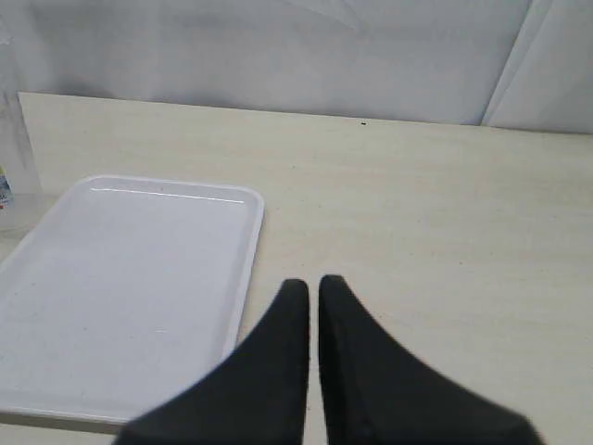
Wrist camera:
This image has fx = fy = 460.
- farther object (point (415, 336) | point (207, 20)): point (207, 20)
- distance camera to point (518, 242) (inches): 18.0
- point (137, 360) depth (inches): 12.1
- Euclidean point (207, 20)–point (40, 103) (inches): 10.2
